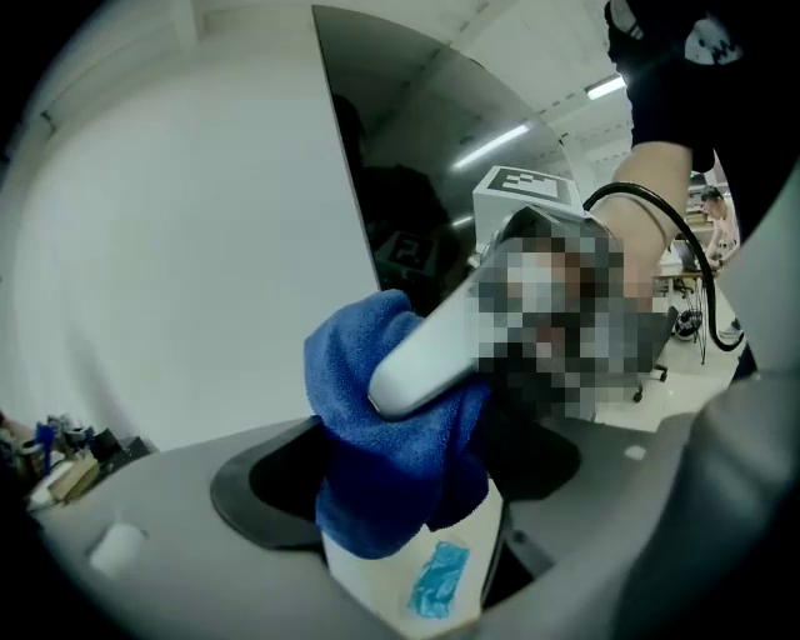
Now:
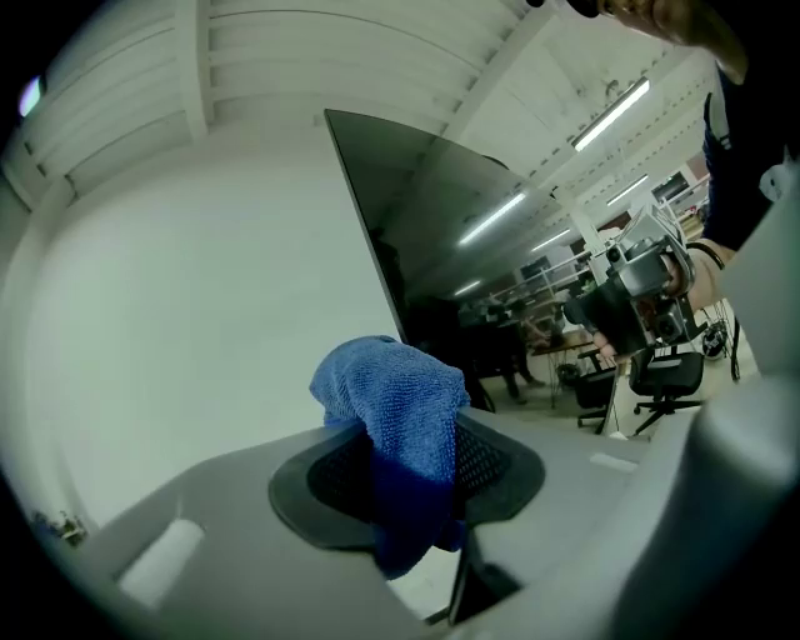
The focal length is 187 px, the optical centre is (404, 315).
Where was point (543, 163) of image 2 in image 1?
[554, 104]
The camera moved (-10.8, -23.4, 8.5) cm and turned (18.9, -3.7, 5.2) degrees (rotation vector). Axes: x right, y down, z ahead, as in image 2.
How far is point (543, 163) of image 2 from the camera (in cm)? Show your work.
Match in image 1: (554, 104)
Lens distortion: too large to triangulate
Depth by eye ≈ 178.8 cm
